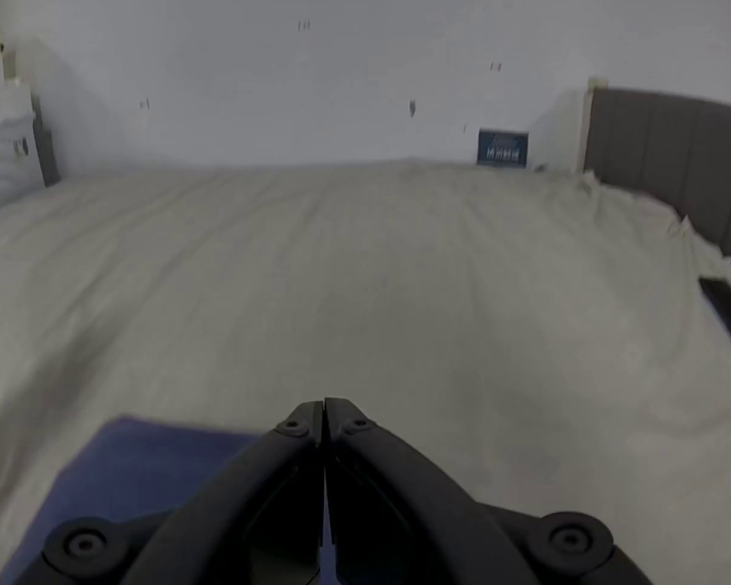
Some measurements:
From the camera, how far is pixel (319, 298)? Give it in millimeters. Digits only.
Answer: 375
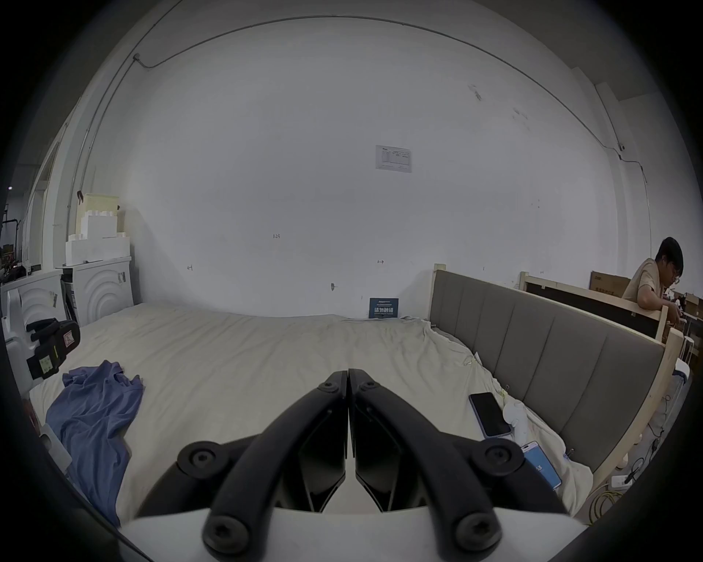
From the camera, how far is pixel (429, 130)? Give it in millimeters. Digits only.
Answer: 1084
